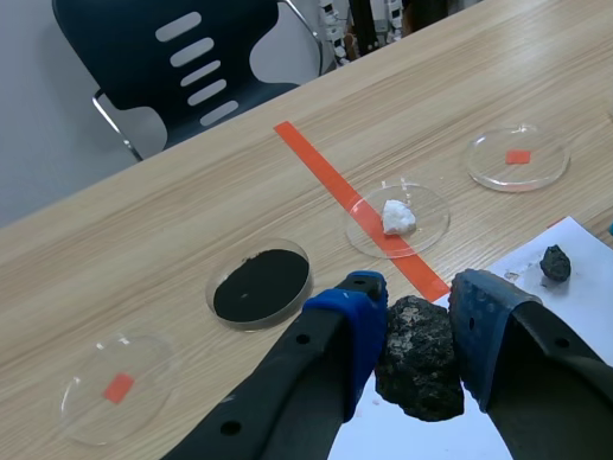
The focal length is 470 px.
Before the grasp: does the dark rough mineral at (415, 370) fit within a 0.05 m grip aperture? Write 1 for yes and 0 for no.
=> 1
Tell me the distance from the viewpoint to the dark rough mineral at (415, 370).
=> It's 0.138 m away.
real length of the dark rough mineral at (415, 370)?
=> Probably 0.038 m.
